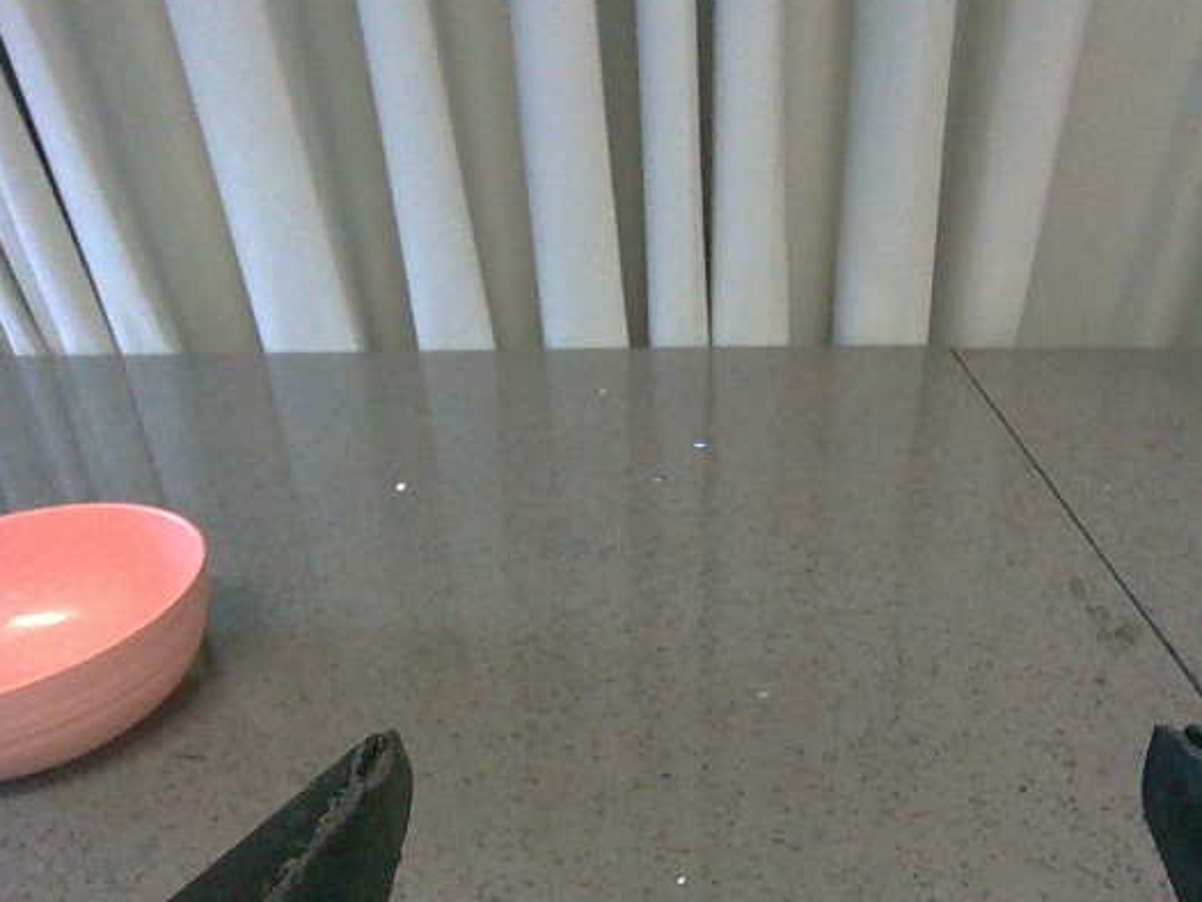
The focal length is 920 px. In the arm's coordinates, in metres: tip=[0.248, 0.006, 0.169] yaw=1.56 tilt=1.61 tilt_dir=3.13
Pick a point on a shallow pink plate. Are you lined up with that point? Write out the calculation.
Shallow pink plate: at (72, 603)
Going straight down, the gripper lands: below the image
Error right in the image ≈ -0.275 m
Error up in the image ≈ 0.257 m
Image right, in the arm's axes = (cos(yaw), sin(yaw)) = (cos(1.56), sin(1.56)) = (0.011, 1.000)
Image up, in the arm's axes = (-sin(yaw), cos(yaw)) = (-1.000, 0.011)
Move = error right × image right + error up × image up = -0.275 × (0.011, 1.000) + 0.257 × (-1.000, 0.011) = (-0.260, -0.272) m
Target = tip + move = (0.248, 0.006) + (-0.260, -0.272) = (-0.012, -0.266) m
Distance to move = √((-0.260)² + (-0.272)²) = 0.376 m
Lined up (within 0.02 m)? 0.376 ≥ 0.02, so no
